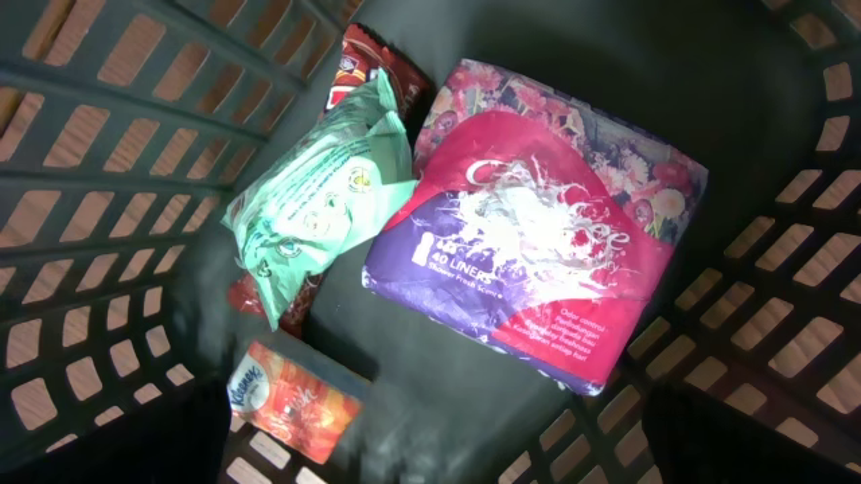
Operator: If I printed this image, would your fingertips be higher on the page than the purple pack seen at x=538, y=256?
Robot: no
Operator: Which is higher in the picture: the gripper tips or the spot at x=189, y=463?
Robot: the gripper tips
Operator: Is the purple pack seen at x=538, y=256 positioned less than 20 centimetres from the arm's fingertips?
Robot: yes
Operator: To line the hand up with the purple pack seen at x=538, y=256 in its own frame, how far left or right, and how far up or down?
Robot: 4.9 centimetres to the right, 2.1 centimetres down
